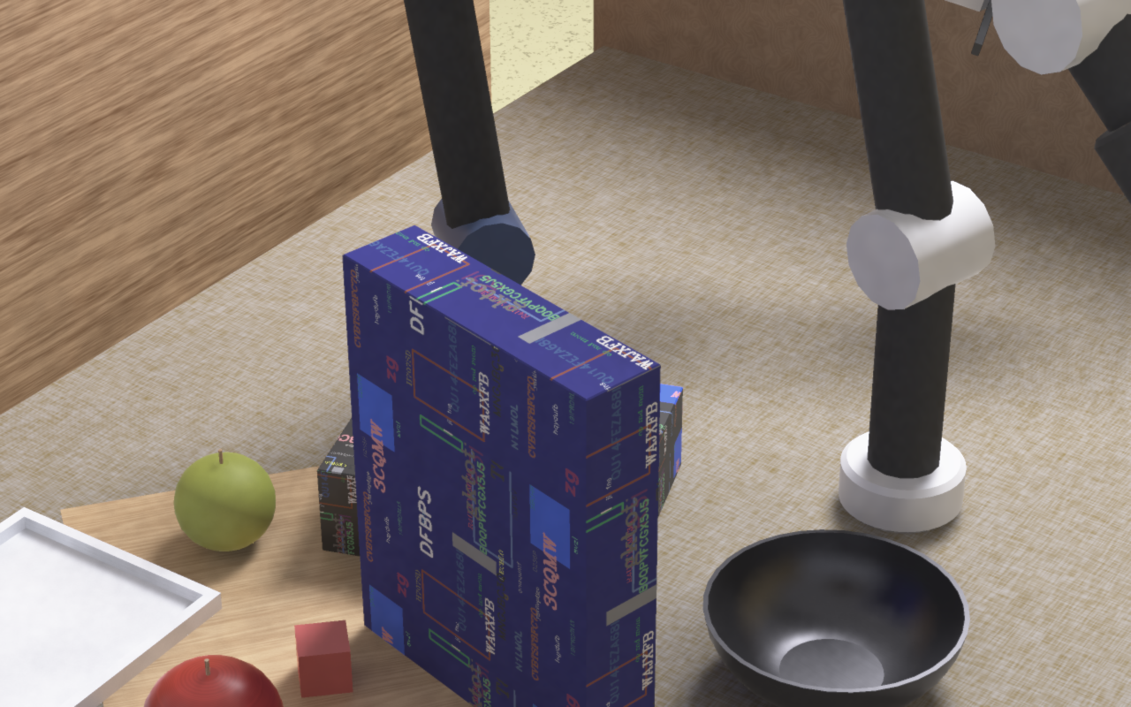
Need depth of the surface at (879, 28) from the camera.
about 1.53m

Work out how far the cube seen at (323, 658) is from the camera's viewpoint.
about 1.51m

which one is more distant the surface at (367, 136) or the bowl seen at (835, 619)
the surface at (367, 136)

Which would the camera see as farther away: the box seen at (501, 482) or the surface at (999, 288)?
the surface at (999, 288)

